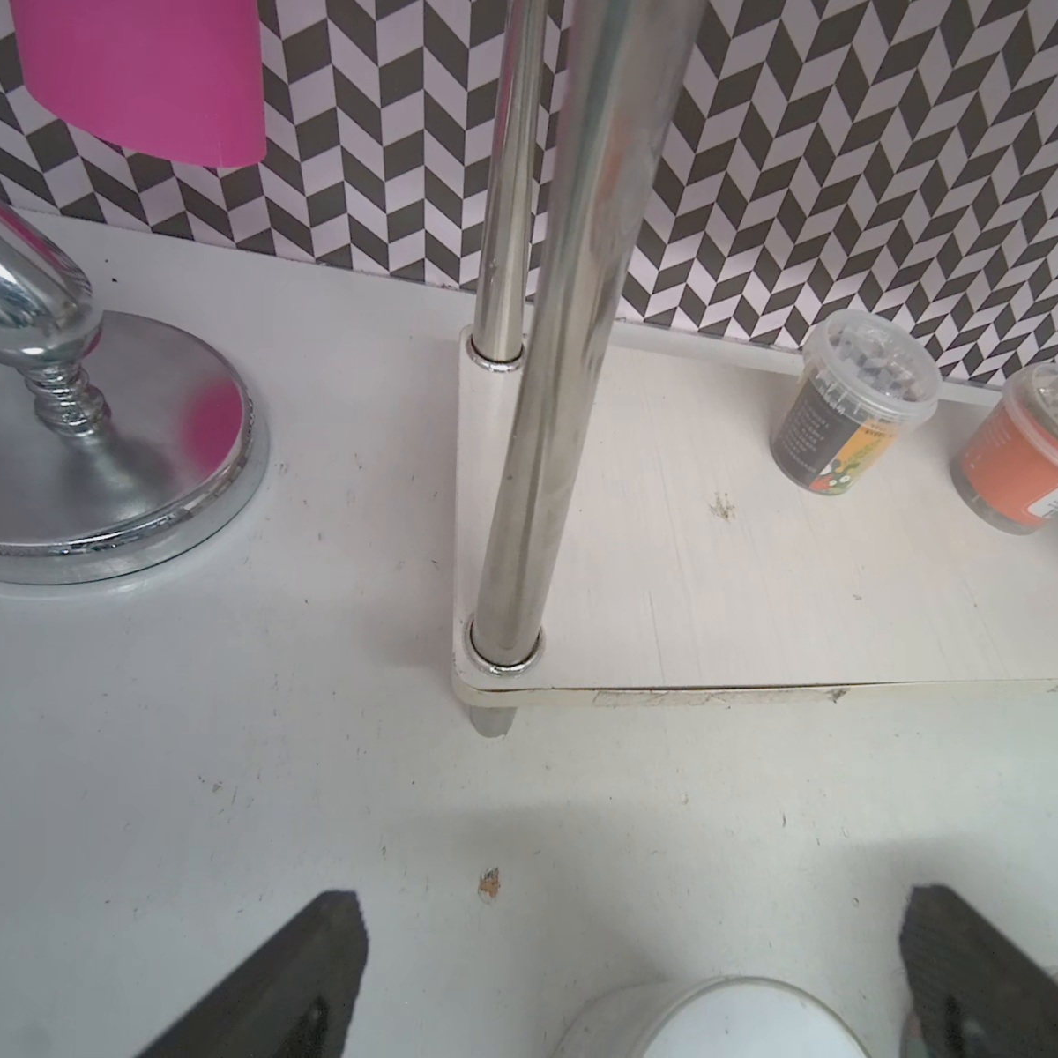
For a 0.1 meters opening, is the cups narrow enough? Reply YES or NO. YES
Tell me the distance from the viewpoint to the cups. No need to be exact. I'd say 0.28 meters.
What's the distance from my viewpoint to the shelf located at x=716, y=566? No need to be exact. Estimated at 0.28 meters.
